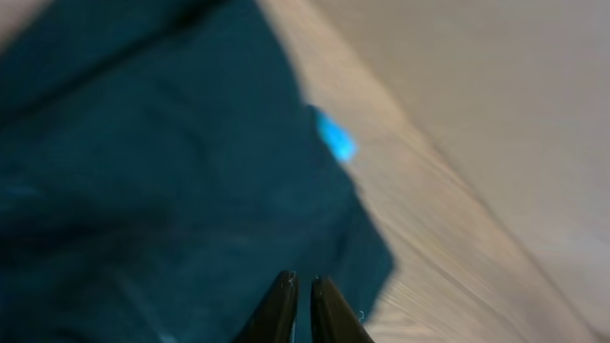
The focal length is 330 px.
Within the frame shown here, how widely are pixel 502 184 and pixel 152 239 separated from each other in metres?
0.547

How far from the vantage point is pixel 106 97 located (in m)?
0.149

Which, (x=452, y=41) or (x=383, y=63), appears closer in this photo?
(x=452, y=41)

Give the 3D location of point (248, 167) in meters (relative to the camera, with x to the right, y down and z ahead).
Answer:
(-0.032, -0.002, 0.189)

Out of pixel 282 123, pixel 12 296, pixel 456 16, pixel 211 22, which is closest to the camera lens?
pixel 12 296

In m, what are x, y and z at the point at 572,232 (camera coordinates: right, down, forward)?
(0.479, 0.109, 0.574)

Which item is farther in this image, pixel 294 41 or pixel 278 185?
pixel 294 41

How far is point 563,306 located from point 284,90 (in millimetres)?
1008

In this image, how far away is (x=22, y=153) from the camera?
0.130m

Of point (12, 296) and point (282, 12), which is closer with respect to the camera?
point (12, 296)

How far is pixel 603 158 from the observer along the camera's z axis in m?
0.404

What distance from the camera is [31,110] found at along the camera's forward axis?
0.457 ft

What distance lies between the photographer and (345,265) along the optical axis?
0.244 meters

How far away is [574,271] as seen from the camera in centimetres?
70.1

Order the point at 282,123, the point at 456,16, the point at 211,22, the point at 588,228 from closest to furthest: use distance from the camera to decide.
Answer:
the point at 211,22 < the point at 282,123 < the point at 456,16 < the point at 588,228

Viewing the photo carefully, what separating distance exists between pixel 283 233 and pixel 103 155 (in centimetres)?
11.1

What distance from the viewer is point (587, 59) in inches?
12.06

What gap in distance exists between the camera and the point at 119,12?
16.9cm

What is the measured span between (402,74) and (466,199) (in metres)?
0.274

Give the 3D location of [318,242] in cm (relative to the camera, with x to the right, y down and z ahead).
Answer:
(0.9, 4.9, 22.8)

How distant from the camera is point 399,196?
1.487 ft

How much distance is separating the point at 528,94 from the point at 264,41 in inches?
13.02

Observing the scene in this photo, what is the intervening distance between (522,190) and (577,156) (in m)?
0.119
